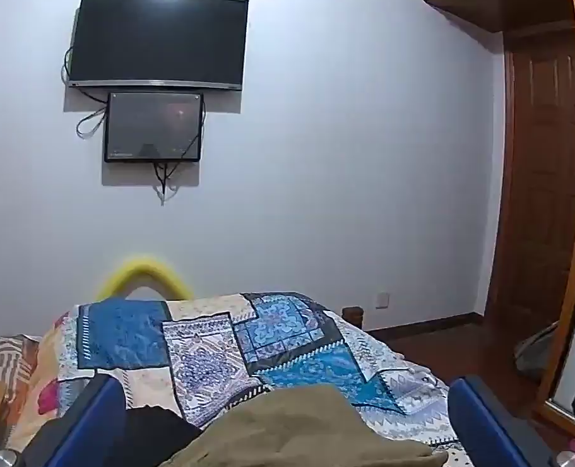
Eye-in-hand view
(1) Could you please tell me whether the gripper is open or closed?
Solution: The gripper is open.
(2) In the actual world, the bed at (x=222, y=341) is how far from the wall-mounted TV at (x=159, y=41)? In centimeters, please. A rough figure will do.
Solution: 106
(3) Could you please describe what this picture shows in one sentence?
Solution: The picture shows a room with two dark screens mounted on a pale wall, a patchwork-patterned cover with dark and olive-brown fabric in front of it, and a brown wooden door on the right.
(4) Work out how far the bed at (x=222, y=341) is from the camera's viewpoint. In centimeters, please. A rough figure will do.
Solution: 75
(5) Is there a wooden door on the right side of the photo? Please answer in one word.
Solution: Yes
(6) Where along the depth axis is point (x=98, y=155), counting from the camera? In centimeters, please. A rough figure will do.
Solution: 122
